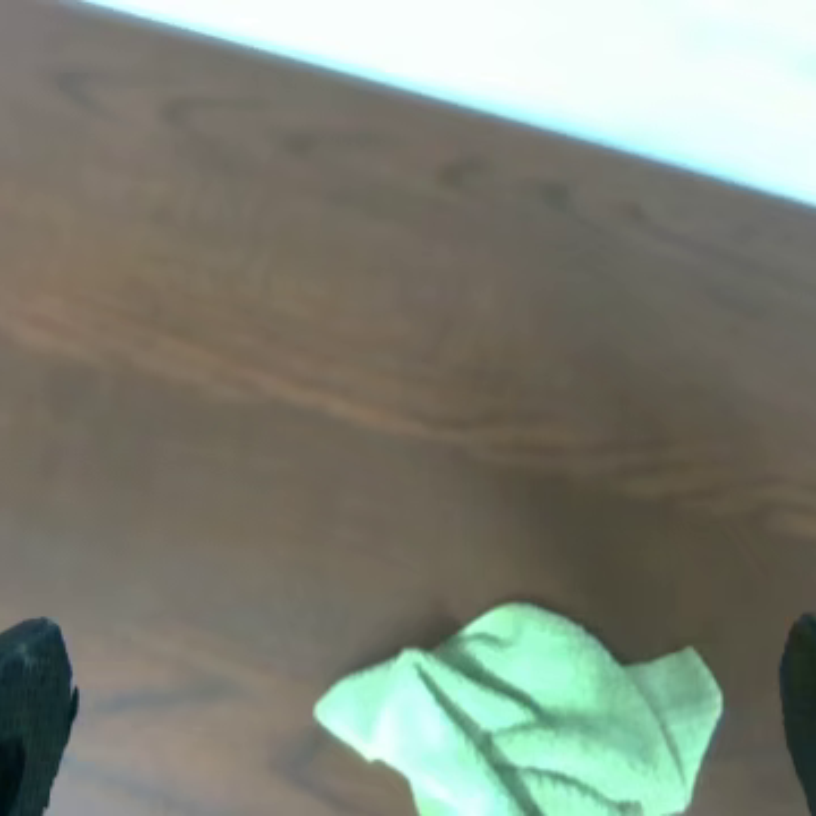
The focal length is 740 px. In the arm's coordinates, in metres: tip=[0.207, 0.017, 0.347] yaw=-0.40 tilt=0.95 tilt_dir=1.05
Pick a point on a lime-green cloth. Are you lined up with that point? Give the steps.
Lime-green cloth: at (508, 717)
Going straight down, the gripper lands at: (304, 785)
Error right in the picture ≈ 0.105 m
Error up in the picture ≈ 0.034 m
Picture right, in the arm's axes = (cos(yaw), sin(yaw)) = (cos(-0.40), sin(-0.40)) = (0.921, -0.389)
Picture up, in the arm's axes = (-sin(yaw), cos(yaw)) = (0.389, 0.921)
Move = error right · picture right + error up · picture up = 0.105 · (0.921, -0.389) + 0.034 · (0.389, 0.921) = (0.110, -0.010) m
New position = tip + move = (0.207, 0.017) + (0.110, -0.010) = (0.317, 0.007) m
Distance to move = √(0.110² + (-0.010)²) = 0.110 m
Lined up (within 0.02 m)? 0.110 ≥ 0.02, so no
